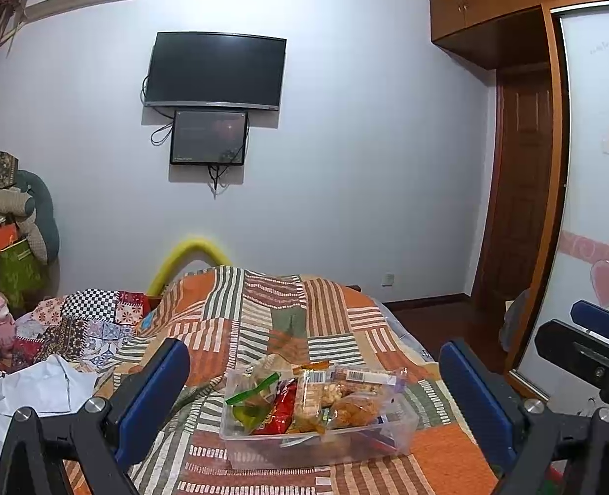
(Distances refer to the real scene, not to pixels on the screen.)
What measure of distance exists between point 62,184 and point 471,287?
301.9 centimetres

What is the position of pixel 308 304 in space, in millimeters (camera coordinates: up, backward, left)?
(-168, -884, -13)

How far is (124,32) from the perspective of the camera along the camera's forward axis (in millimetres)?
1154

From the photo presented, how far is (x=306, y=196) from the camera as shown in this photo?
173.0 cm

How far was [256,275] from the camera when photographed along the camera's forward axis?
98.2 centimetres

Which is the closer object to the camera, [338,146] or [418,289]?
[338,146]

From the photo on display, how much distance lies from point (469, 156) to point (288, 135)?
4.635ft

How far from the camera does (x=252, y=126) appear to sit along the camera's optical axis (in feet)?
5.046

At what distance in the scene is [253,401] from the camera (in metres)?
0.360

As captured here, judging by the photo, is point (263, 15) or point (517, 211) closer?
point (263, 15)

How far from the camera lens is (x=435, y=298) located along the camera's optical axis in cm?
225.0

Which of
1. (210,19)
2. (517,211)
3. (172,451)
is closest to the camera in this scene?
(172,451)

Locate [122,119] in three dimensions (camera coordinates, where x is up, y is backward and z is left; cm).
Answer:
(68.8, -131.2, 98.3)

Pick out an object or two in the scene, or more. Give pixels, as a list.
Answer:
- clear plastic bin (315, 444)

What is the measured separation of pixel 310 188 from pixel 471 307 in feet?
5.429

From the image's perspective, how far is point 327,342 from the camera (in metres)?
0.755

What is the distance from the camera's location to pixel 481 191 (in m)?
2.120

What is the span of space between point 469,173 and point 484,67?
0.950 meters
